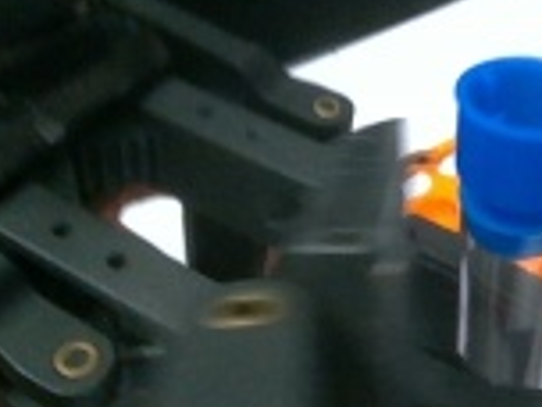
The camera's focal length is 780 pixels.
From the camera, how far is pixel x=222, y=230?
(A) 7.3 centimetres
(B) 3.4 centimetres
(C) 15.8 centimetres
(C)
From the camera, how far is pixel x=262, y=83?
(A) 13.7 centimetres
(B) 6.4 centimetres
(A)
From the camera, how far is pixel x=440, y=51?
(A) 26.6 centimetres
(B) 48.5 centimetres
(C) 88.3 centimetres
(B)
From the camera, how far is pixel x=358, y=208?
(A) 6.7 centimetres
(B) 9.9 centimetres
(B)
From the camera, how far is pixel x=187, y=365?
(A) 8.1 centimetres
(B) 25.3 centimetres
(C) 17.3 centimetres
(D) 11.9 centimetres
(A)
